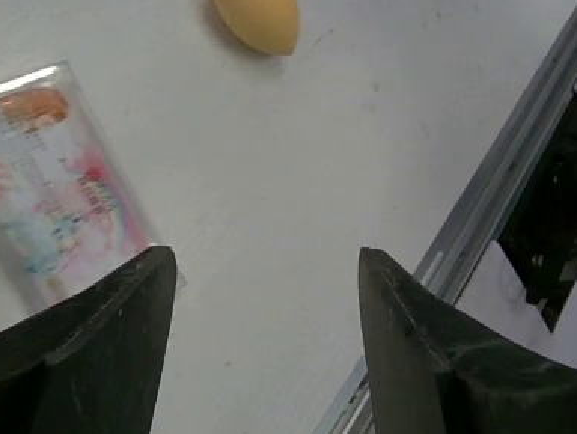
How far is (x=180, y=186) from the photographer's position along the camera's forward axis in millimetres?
301

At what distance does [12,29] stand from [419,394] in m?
0.254

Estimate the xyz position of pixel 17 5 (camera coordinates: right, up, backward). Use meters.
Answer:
(-0.122, 0.095, -0.260)

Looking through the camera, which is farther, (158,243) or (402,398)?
(158,243)

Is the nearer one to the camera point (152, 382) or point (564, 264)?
point (152, 382)

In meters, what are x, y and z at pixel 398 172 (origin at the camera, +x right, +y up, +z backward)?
(0.075, 0.030, -0.401)

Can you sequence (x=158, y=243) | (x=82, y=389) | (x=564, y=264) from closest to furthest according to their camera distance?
(x=82, y=389) < (x=158, y=243) < (x=564, y=264)

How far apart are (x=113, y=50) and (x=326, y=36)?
0.472 feet

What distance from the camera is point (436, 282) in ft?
1.358

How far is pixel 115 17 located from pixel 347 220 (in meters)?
0.178

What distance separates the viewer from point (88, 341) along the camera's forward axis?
0.284ft

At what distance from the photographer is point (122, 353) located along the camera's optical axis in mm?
98

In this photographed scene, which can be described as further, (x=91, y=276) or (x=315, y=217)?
(x=315, y=217)

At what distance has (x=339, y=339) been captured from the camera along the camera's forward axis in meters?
0.355

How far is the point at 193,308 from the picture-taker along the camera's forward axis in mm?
299

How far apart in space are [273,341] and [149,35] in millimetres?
175

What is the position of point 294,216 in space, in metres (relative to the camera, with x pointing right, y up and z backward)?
(0.004, 0.001, -0.344)

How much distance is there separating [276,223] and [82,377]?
0.257m

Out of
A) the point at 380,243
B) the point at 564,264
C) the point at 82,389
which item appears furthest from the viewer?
the point at 564,264

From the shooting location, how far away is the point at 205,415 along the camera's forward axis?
298mm

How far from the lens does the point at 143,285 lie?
0.372ft

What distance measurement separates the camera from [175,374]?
29.0 cm

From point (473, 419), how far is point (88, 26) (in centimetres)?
27.6
